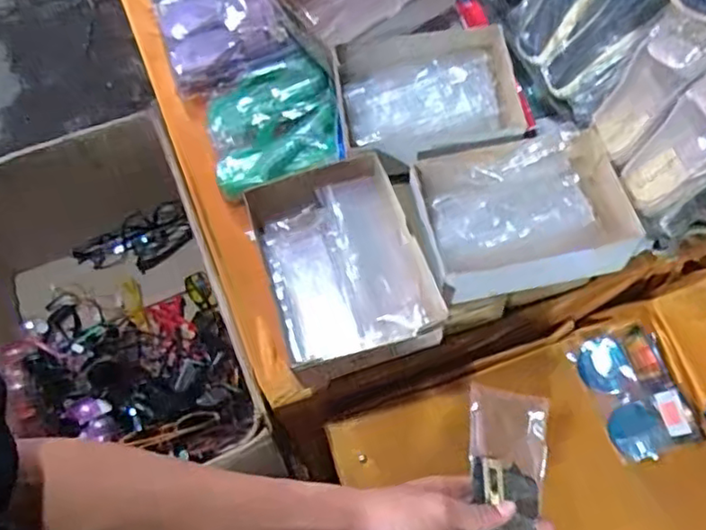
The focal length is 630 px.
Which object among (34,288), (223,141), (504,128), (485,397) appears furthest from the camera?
(34,288)

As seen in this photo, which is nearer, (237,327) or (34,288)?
(237,327)

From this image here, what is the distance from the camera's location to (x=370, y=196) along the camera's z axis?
71.4cm

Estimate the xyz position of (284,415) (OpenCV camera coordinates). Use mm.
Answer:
(-81, 176, 732)

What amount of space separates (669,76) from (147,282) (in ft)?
2.723

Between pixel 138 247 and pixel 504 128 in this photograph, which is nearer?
pixel 504 128

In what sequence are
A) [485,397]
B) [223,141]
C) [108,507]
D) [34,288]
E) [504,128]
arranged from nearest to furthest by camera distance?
[108,507]
[485,397]
[504,128]
[223,141]
[34,288]

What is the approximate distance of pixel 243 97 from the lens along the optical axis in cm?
93.5

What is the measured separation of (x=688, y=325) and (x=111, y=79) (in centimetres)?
185.1

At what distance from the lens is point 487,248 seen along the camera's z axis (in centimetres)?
67.4

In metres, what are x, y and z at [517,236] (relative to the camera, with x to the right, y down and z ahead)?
(0.175, -0.031, 0.675)

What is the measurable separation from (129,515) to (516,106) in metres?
0.620

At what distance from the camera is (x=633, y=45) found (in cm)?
72.3

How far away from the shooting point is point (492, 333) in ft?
2.582

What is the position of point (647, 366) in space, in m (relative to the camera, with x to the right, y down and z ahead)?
(0.361, 0.125, 0.776)

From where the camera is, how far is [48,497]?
0.401m

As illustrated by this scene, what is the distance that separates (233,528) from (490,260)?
0.377 meters

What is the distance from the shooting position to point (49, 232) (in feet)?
3.423

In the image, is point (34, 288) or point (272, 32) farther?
point (34, 288)

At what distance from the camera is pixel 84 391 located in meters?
0.880

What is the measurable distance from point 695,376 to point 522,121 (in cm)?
35.4

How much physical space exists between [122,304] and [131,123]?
0.308 metres

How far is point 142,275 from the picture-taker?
1.080 m
